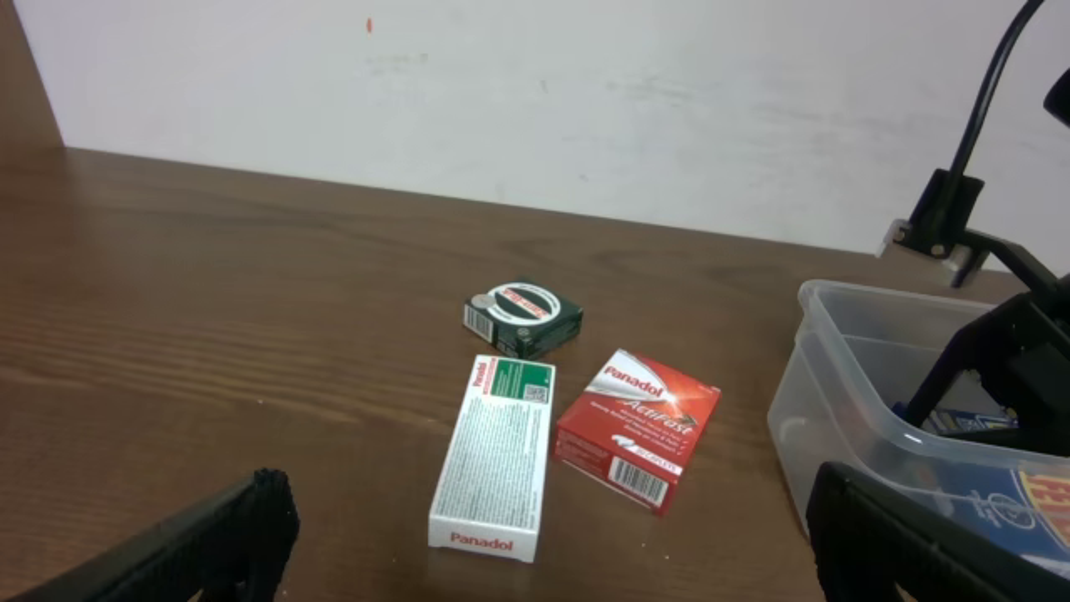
The width across the red Panadol box at x=632, y=423 works out to 68 millimeters.
Comparing how far the red Panadol box at x=632, y=423 and the small dark green box at x=522, y=316 are from the camera, the farther is the small dark green box.
The distance between the camera and the container at x=875, y=335 comes out to 330 millimeters.
